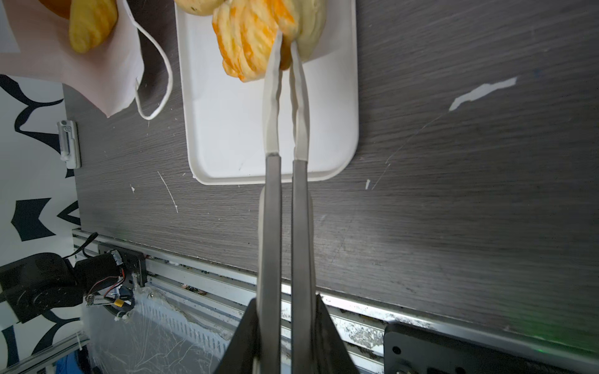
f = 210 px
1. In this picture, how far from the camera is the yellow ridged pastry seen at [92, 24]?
I'd say 31.5 centimetres.
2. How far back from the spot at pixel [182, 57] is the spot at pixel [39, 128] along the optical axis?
28.1 centimetres.
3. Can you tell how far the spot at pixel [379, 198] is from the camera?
The camera is 17.4 centimetres from the spot at pixel [379, 198].
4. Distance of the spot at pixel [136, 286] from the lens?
Looks like 39.1 centimetres.
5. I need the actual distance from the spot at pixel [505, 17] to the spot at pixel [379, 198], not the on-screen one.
Approximately 12.9 centimetres.
